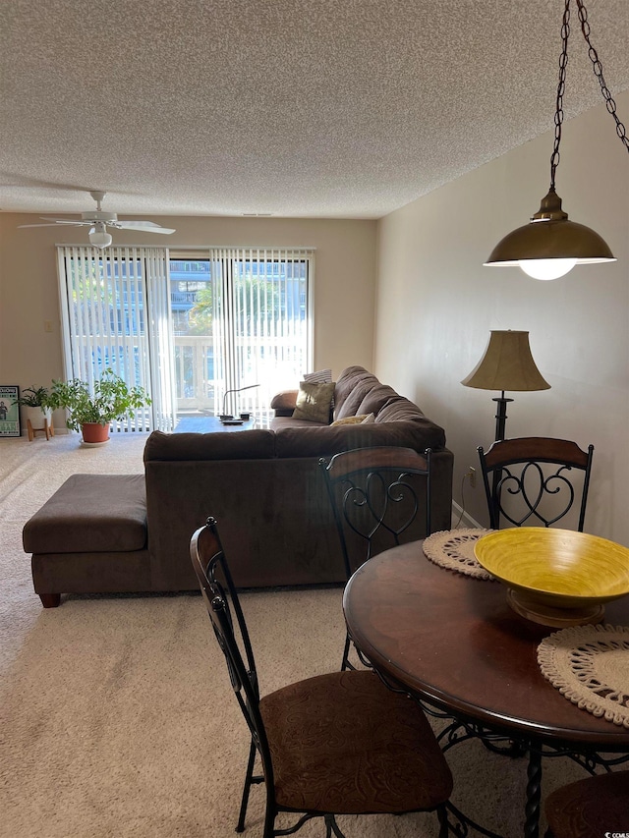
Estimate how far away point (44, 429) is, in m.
6.301
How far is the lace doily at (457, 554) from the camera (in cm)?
177.1
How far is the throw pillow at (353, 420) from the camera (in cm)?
397.0
